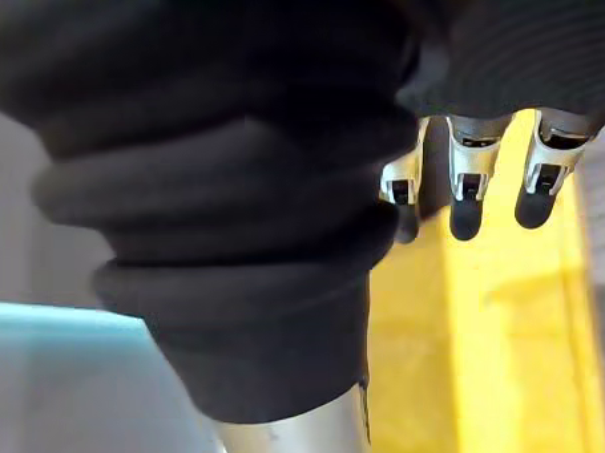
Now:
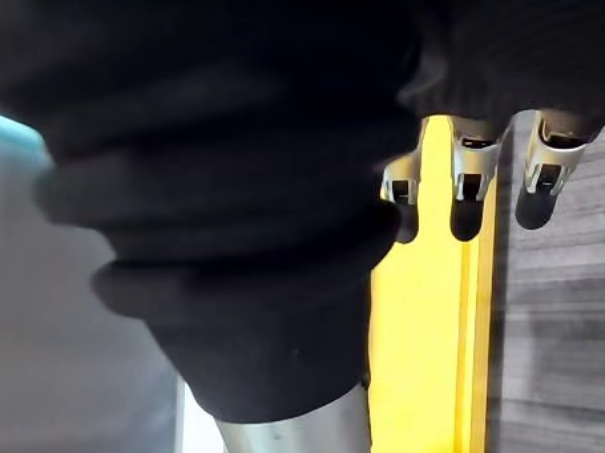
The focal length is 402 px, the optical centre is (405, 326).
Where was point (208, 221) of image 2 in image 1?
on the gripper
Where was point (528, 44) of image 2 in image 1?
on the gripper
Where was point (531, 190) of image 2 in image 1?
on the gripper
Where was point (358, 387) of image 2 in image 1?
on the gripper
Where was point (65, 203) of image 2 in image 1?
on the gripper
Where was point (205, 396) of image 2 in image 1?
on the gripper
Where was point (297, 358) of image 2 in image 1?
on the gripper
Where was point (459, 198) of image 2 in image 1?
on the gripper
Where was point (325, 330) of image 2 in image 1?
on the gripper
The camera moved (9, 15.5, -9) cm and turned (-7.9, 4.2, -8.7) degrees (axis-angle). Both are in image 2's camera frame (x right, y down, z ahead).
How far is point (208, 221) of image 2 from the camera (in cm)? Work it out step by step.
Match in image 1: it moves with the camera, so can't triangulate
Depth ≈ 5.5 cm
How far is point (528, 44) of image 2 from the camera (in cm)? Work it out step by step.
Match in image 1: it moves with the camera, so can't triangulate
Depth ≈ 6.1 cm
